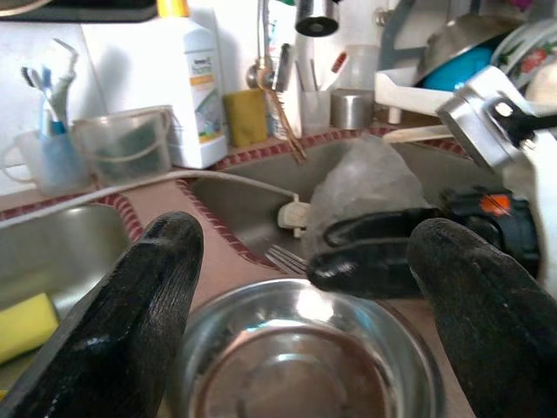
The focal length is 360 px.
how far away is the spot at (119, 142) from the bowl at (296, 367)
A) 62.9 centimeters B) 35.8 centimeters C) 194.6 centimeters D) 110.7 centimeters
B
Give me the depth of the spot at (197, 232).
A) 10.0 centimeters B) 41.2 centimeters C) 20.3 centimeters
A
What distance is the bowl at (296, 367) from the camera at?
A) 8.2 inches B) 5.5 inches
A
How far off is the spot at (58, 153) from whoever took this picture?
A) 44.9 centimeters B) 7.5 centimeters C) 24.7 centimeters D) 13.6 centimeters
A
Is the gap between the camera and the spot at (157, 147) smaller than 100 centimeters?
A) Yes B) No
A
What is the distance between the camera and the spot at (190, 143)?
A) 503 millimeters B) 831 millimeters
A
